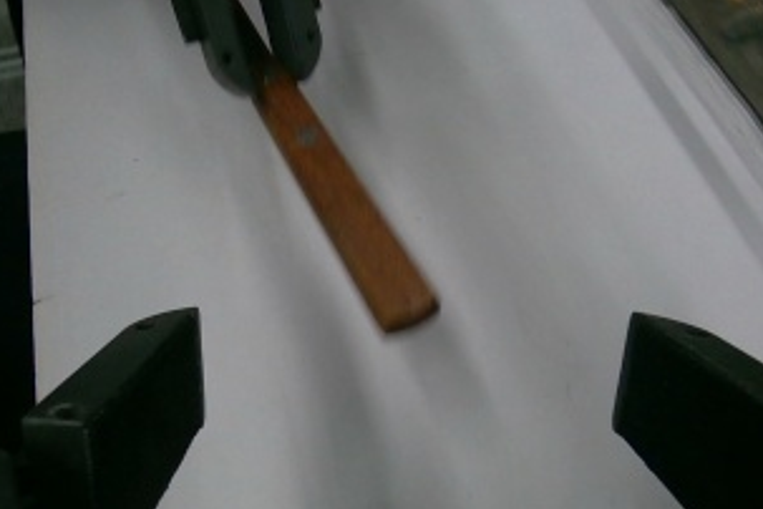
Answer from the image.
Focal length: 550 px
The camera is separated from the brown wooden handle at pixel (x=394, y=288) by 13cm.
